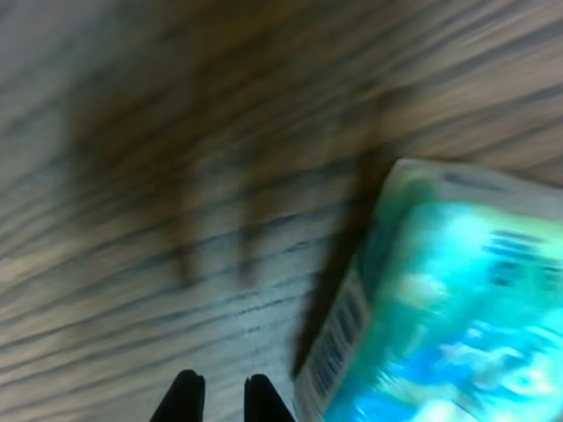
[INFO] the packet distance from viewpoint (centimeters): 7.8
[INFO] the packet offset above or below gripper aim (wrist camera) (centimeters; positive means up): 2.8
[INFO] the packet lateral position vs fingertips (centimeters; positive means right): 4.8
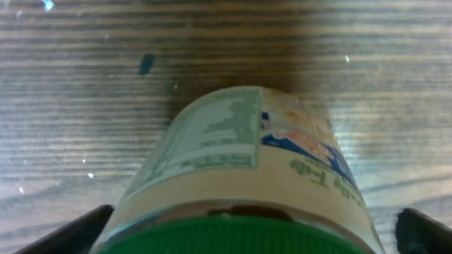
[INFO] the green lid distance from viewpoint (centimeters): 4.3
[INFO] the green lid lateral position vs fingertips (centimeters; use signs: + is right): -0.4
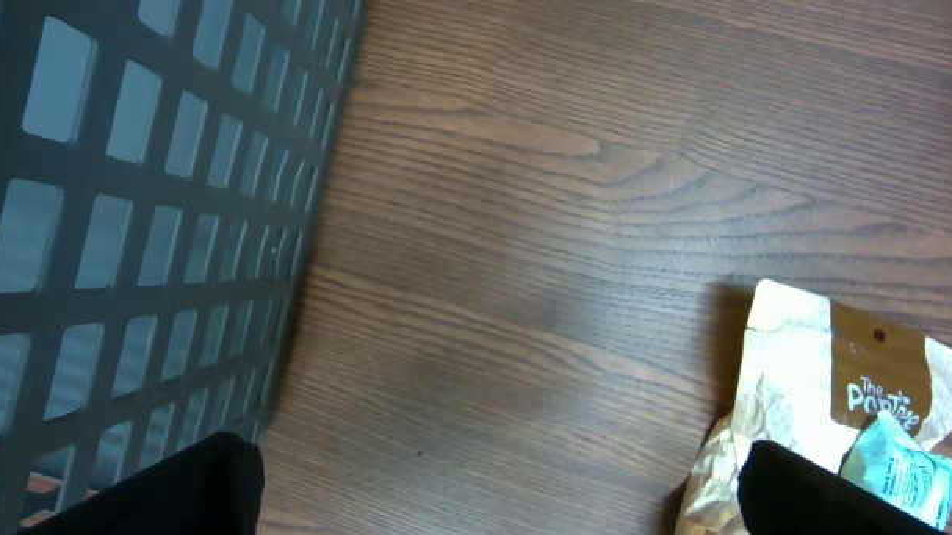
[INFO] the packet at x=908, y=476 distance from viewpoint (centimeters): 23.6
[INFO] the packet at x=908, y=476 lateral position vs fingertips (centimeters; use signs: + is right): 19.5
